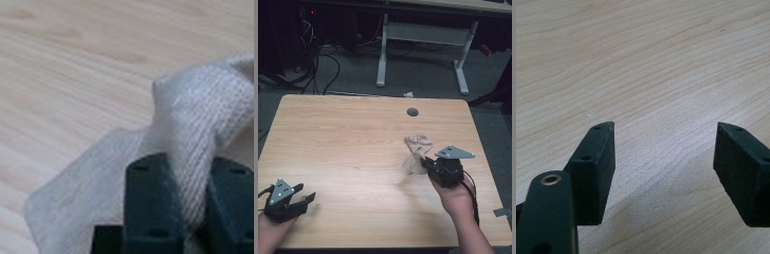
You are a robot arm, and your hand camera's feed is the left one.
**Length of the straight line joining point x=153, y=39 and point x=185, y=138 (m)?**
0.233 meters.

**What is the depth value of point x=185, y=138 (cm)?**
10.4 centimeters.

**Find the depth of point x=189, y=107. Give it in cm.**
10.9 centimeters.

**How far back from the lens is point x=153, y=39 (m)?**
0.331 meters.

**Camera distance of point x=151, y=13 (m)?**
0.348 meters.

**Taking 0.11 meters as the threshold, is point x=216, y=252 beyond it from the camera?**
No.

